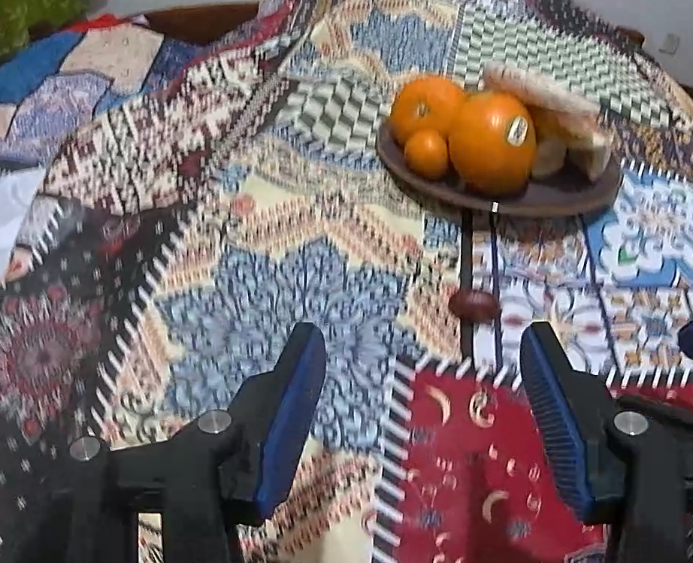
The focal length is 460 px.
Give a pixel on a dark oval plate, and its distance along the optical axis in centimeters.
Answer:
(582, 198), 28.8 centimeters

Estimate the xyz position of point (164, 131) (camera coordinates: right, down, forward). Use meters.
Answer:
(-0.154, -0.116, 0.347)

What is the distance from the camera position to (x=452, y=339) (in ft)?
0.780

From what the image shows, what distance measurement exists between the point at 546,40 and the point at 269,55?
36.0 centimetres

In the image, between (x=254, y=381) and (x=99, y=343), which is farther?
(x=99, y=343)

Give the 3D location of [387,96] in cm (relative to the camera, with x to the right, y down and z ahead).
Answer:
(3.5, -17.2, 40.7)

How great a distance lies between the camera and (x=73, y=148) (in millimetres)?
328

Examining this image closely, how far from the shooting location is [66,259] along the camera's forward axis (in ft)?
0.925

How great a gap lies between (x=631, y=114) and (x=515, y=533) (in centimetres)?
44.4

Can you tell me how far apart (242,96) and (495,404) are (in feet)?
1.000

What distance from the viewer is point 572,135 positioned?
0.890 ft

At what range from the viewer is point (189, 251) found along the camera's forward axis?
0.253 m

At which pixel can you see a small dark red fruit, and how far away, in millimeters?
[473, 304], 243 millimeters

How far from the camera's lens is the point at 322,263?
0.261 meters

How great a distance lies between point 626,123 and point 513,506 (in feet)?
1.312

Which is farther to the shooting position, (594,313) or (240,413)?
(594,313)

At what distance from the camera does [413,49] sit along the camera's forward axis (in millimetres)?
463

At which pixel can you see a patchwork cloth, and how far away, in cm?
[289,213], 28.6 cm

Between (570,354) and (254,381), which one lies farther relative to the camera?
(570,354)

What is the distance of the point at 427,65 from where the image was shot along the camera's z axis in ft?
1.475
